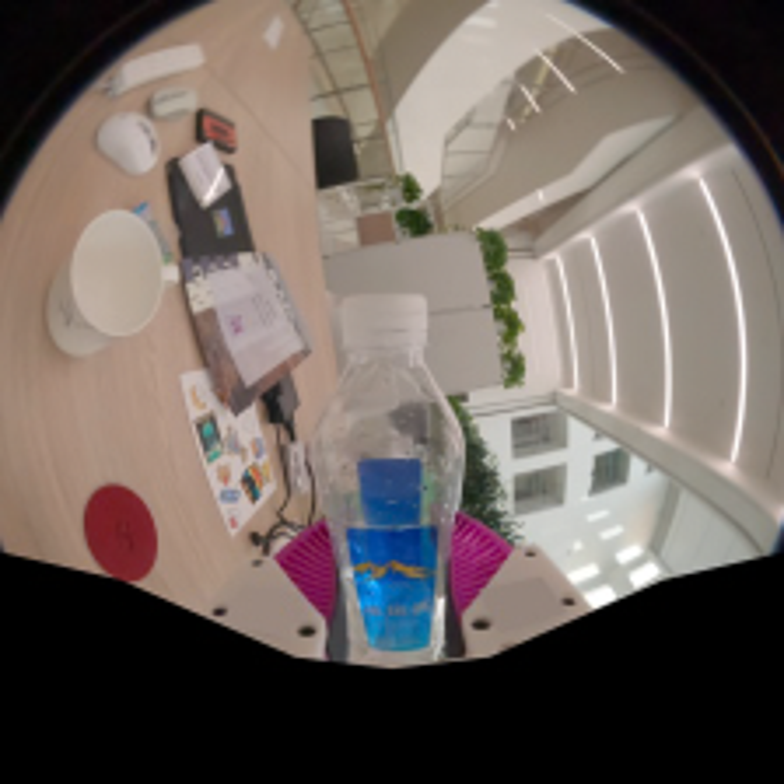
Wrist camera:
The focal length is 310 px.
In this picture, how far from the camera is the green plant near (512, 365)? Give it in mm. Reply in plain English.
Close to 2970mm.

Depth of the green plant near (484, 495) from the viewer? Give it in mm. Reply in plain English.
Close to 3914mm.

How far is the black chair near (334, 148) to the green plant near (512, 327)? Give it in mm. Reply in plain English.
roughly 2398mm

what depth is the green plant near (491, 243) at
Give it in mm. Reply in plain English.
Depth: 2736mm.

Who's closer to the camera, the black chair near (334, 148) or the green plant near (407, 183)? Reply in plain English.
The closer one is the black chair.

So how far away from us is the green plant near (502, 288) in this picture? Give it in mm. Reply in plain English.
The depth is 2868mm.

